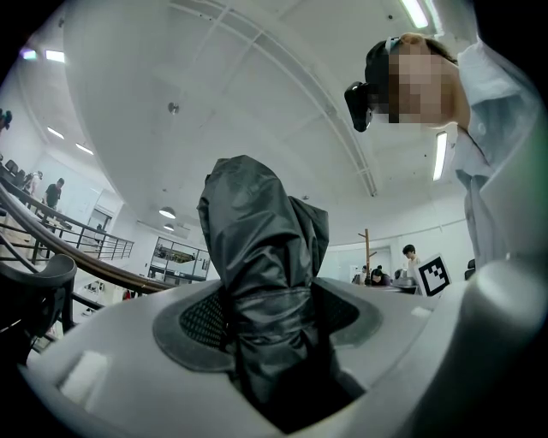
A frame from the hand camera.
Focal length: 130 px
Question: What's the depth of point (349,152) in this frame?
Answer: 2219 mm from the camera.

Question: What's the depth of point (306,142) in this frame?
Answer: 2416 mm from the camera.

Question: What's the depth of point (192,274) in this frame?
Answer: 6269 mm from the camera.

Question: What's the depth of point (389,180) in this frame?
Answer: 2681 mm from the camera.

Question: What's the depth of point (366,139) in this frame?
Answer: 1872 mm from the camera.

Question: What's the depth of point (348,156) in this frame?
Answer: 2469 mm from the camera.

